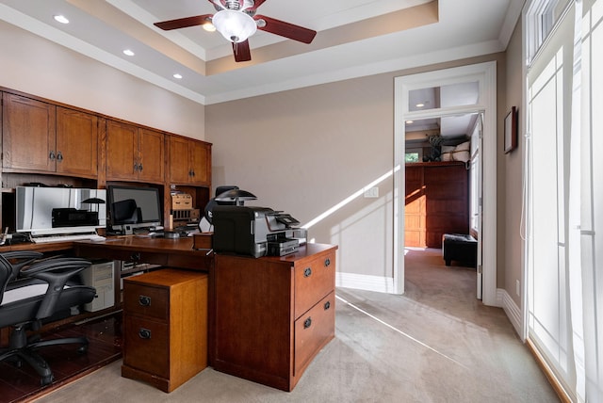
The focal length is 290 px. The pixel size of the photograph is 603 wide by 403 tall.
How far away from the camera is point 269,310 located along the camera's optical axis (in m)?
1.69

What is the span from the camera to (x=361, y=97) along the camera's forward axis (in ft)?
12.1

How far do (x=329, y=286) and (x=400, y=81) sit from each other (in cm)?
264

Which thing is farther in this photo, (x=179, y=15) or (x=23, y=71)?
(x=179, y=15)

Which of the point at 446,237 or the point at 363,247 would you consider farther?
the point at 446,237

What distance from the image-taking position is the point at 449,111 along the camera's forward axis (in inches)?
127

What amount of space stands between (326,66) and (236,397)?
3571mm

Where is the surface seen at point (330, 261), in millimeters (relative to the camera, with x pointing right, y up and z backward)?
(220, -457, -2195)

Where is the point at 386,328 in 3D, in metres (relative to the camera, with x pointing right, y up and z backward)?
(0.75, -1.11, -2.52)

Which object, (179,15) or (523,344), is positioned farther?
(179,15)

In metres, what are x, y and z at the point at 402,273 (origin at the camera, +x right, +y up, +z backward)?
(1.23, -0.87, -3.48)

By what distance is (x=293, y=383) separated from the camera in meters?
1.67

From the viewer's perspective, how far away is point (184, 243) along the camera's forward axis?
2.25 metres

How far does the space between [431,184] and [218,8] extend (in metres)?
6.25

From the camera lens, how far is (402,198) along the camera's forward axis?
348cm

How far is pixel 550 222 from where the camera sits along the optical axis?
1.90 metres

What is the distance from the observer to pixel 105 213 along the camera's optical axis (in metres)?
3.02

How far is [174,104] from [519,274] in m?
4.65

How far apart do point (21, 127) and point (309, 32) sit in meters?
2.54

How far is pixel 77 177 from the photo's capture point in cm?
292

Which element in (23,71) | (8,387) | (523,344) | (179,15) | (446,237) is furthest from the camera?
(446,237)

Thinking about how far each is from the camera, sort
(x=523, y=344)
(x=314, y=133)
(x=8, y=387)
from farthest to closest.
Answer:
(x=314, y=133)
(x=523, y=344)
(x=8, y=387)

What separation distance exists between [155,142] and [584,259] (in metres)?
4.03
